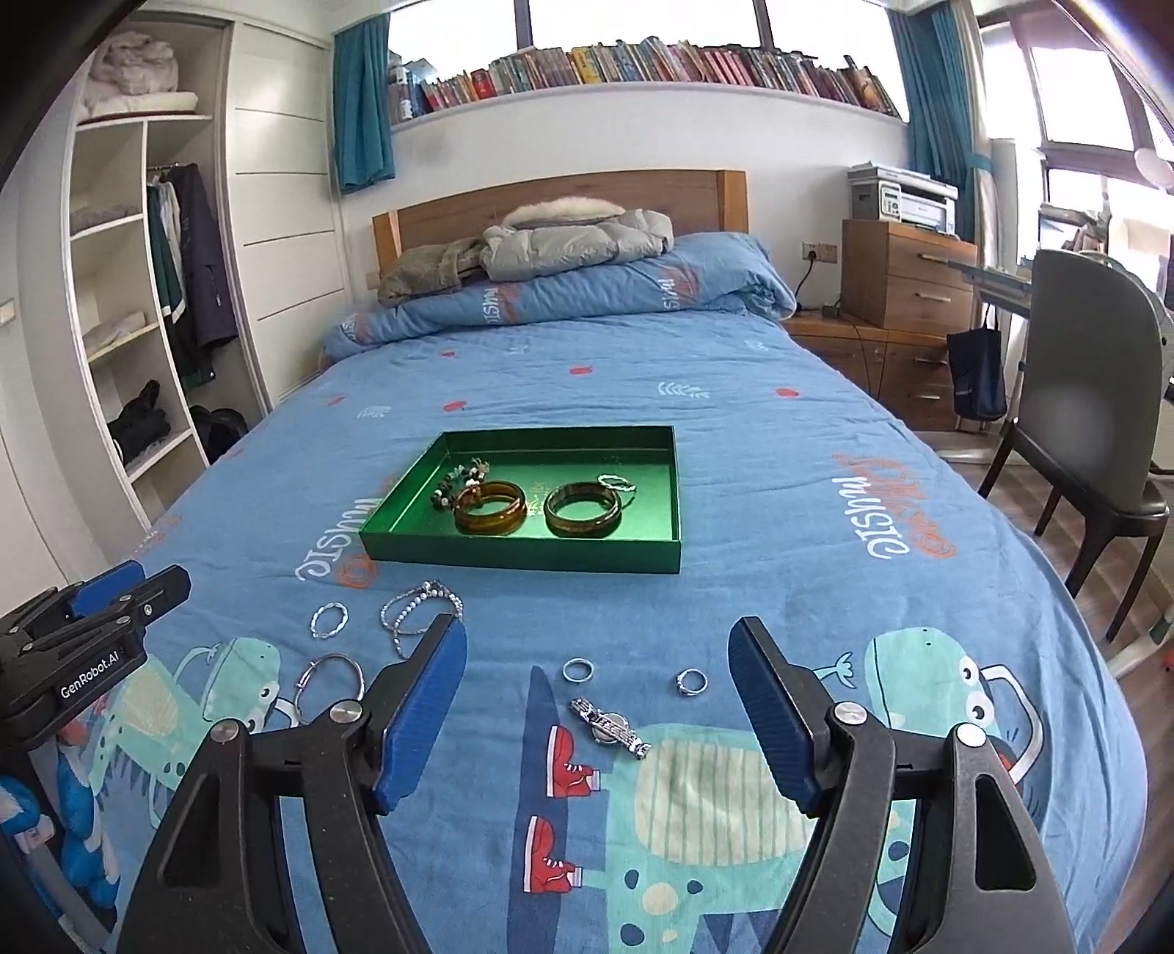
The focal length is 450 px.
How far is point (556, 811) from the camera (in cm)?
21.7
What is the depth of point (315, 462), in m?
0.633
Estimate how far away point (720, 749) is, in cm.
23.9
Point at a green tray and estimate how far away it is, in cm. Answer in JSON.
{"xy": [536, 459], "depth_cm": 55.7}
